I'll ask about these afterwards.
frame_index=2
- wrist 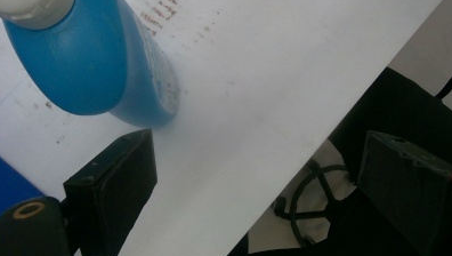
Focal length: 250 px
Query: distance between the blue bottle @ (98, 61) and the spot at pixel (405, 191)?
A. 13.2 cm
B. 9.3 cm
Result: A. 13.2 cm
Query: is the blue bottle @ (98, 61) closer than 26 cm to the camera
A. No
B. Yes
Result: B. Yes
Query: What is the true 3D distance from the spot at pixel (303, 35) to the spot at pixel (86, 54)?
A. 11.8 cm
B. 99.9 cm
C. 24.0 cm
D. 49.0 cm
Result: C. 24.0 cm
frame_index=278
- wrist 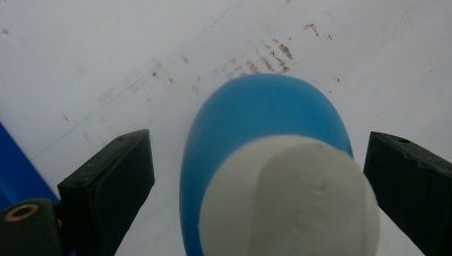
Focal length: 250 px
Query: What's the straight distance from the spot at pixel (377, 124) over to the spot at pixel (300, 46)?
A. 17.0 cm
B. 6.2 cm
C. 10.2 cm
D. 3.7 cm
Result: C. 10.2 cm
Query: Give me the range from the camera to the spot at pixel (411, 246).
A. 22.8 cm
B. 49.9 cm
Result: A. 22.8 cm
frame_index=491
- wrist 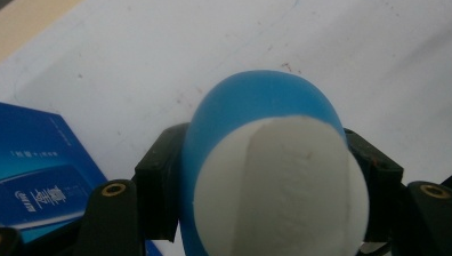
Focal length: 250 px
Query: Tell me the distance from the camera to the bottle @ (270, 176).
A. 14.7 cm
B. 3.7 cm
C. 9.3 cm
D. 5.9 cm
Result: D. 5.9 cm
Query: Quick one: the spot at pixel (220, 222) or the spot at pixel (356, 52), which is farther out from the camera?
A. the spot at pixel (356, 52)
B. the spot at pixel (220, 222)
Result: A. the spot at pixel (356, 52)
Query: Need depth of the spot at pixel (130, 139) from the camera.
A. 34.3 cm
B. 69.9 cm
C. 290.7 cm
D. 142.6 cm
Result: A. 34.3 cm
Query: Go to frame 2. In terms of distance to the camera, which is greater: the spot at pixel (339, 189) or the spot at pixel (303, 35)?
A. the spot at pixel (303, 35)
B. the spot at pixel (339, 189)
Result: B. the spot at pixel (339, 189)
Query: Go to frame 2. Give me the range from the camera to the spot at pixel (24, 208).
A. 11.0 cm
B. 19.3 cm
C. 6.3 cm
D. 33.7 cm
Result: C. 6.3 cm
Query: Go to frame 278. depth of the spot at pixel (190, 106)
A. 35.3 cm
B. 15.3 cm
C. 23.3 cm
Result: C. 23.3 cm
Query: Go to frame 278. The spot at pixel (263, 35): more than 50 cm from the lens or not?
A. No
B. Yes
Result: A. No
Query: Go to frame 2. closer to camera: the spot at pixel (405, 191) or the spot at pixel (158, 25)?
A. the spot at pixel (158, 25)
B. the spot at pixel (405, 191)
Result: B. the spot at pixel (405, 191)
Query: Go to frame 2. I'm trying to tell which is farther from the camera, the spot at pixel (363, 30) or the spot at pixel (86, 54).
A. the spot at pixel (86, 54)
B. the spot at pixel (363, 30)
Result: B. the spot at pixel (363, 30)
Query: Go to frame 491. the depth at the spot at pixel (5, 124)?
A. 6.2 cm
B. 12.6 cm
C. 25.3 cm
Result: C. 25.3 cm
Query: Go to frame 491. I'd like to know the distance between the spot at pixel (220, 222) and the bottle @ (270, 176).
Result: 1.7 cm.
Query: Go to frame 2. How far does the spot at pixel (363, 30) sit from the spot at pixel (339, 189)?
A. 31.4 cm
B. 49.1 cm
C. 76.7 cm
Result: C. 76.7 cm
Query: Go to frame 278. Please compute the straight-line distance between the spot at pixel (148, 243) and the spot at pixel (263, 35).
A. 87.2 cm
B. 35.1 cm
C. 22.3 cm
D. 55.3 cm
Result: C. 22.3 cm
